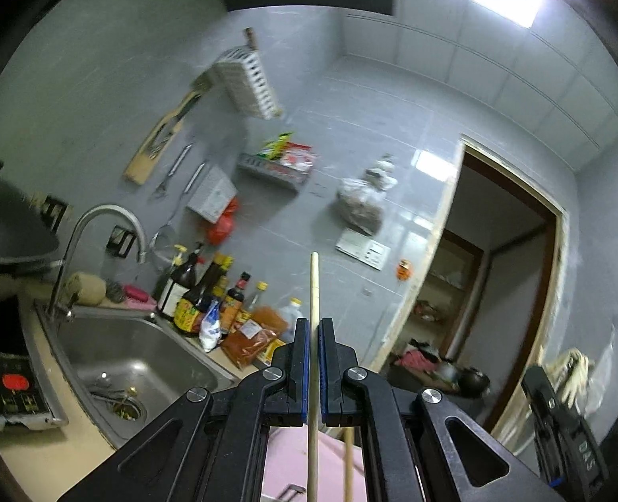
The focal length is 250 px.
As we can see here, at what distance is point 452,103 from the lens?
0.936 metres

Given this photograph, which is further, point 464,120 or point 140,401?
point 464,120

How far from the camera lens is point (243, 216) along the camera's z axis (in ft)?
2.996

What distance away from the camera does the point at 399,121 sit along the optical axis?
3.079 feet

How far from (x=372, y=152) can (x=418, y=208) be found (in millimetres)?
293

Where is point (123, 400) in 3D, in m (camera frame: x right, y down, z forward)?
(-0.445, 0.346, 0.367)

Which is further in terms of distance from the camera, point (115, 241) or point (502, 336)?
point (502, 336)

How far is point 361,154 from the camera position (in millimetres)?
916

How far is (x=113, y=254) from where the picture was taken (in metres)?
0.499

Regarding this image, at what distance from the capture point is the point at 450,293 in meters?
1.979

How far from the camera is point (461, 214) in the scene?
6.286ft

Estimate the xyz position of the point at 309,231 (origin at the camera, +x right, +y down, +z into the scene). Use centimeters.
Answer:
(0.1, -6.7, 86.3)

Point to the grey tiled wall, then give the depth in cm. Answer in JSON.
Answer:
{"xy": [330, 126], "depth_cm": 97.1}

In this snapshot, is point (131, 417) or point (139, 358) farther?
point (139, 358)

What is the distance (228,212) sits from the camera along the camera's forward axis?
83.8 centimetres

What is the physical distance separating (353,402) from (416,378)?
52.61 inches

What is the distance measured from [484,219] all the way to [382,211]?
166.9 cm

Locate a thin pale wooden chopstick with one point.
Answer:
[314,289]

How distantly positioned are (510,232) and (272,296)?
2.016 meters
